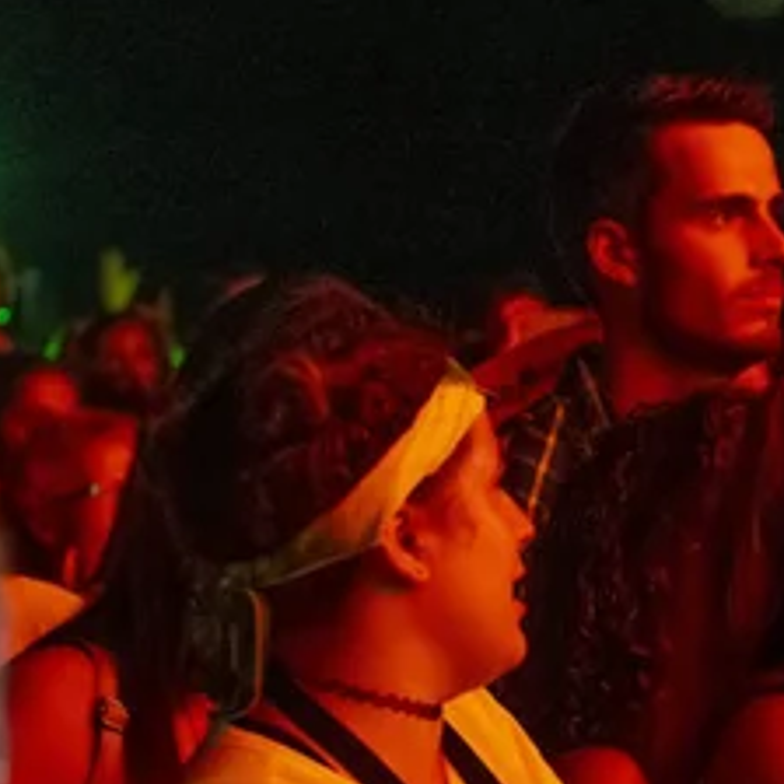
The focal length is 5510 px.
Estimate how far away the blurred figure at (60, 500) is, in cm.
1112.8
